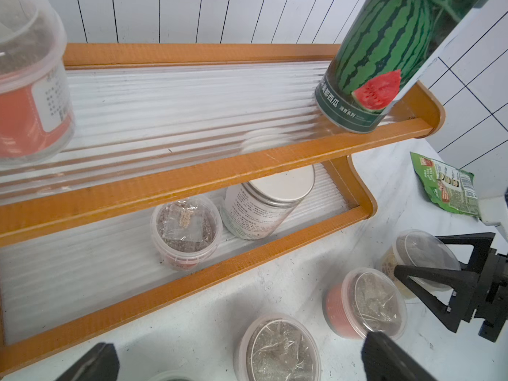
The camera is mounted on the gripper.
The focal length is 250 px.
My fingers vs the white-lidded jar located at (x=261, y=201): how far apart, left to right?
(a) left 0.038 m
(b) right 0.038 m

(b) right 0.038 m

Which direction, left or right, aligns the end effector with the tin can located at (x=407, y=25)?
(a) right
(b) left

(a) right

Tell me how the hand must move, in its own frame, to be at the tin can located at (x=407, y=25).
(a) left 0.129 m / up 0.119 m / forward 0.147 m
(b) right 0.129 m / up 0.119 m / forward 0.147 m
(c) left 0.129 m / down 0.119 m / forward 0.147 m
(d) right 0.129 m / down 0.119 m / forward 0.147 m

(b) right 0.129 m / up 0.119 m / forward 0.147 m

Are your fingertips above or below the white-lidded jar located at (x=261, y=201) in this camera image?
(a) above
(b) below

(b) below

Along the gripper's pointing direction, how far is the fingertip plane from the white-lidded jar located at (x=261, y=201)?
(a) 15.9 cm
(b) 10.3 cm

(a) 15.9 cm

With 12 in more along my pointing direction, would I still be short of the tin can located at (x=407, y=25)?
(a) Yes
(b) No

(b) No

